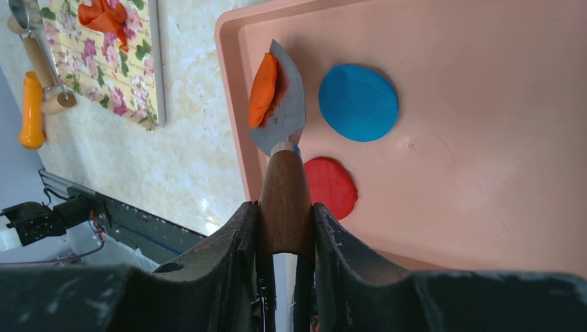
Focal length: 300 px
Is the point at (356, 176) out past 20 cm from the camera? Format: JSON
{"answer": true}
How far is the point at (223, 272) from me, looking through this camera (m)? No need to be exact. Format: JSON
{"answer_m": 0.07}
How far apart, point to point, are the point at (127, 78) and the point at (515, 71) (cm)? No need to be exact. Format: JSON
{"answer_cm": 46}
